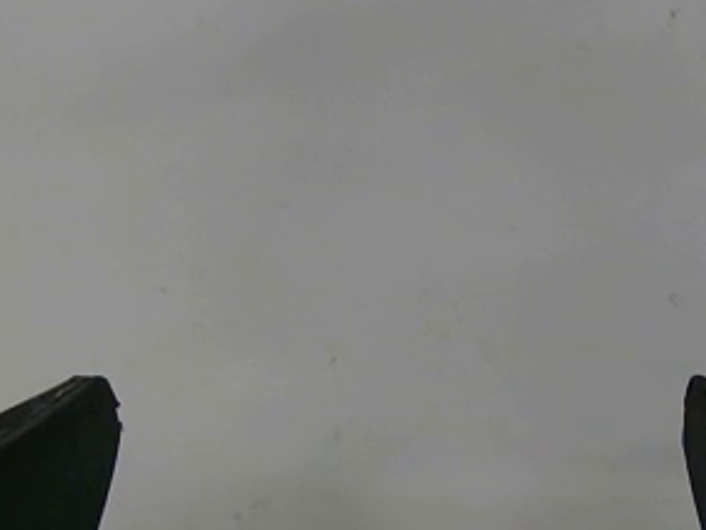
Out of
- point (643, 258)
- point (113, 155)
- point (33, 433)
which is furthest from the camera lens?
point (113, 155)

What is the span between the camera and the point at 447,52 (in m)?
0.257

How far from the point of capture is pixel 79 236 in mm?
316

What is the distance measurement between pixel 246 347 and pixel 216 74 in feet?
0.271

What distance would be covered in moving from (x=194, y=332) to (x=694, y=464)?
0.588 feet

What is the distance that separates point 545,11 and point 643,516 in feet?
0.422

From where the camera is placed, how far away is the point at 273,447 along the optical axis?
0.274 m

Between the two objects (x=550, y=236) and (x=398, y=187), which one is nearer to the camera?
(x=550, y=236)

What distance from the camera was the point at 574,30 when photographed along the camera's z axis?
0.788ft

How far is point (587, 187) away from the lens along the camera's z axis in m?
0.236

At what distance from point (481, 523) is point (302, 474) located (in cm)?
5.5

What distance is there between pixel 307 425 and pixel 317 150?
0.254 ft

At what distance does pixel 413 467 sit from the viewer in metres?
0.253

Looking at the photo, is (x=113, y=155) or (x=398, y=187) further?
(x=113, y=155)

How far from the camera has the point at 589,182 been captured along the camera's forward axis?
23.5 centimetres

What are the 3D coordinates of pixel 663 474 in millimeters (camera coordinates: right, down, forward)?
(74, 50, 221)

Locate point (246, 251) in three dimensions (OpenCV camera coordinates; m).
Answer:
(-0.031, -0.004, 0.284)

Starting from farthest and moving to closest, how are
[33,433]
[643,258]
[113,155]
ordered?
[113,155], [643,258], [33,433]

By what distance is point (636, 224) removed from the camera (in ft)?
0.752

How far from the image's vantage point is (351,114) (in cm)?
27.0

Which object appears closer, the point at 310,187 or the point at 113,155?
the point at 310,187

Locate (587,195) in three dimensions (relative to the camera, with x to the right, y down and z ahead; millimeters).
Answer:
(58, -17, 236)

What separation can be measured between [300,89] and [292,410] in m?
0.092
